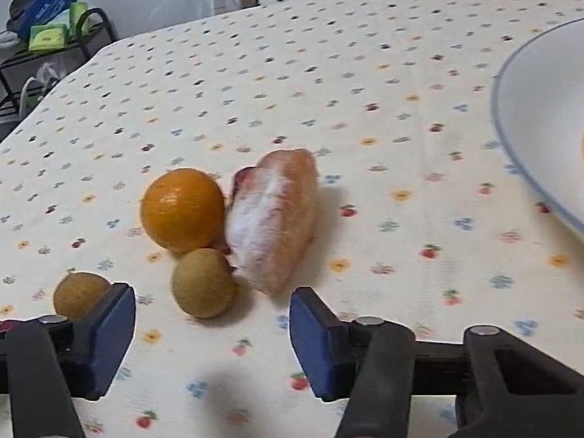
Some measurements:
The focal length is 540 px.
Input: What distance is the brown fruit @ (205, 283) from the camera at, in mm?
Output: 201 mm.
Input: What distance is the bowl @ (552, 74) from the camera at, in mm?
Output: 224 mm.
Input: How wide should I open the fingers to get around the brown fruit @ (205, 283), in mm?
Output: Close to 25 mm.
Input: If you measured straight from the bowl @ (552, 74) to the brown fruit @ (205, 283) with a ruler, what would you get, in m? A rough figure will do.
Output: Looks like 0.20 m.
